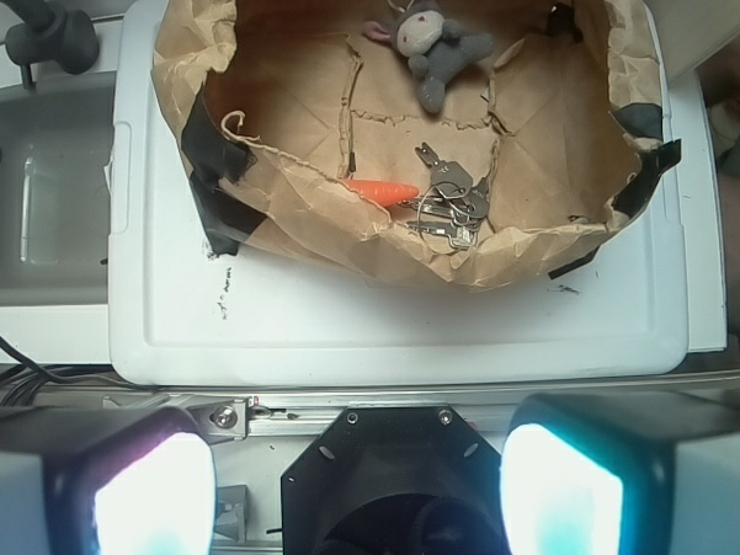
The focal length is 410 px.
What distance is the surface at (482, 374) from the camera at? Around 27.7 cm.
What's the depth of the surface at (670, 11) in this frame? Around 27.0 cm.
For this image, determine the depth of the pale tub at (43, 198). Around 30.9 cm.
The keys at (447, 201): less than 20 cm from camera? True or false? False.
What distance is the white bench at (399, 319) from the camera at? Around 27.9 cm.
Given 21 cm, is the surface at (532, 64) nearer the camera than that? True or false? False.
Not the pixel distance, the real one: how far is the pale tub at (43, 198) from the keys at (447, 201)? Around 32.5 cm.
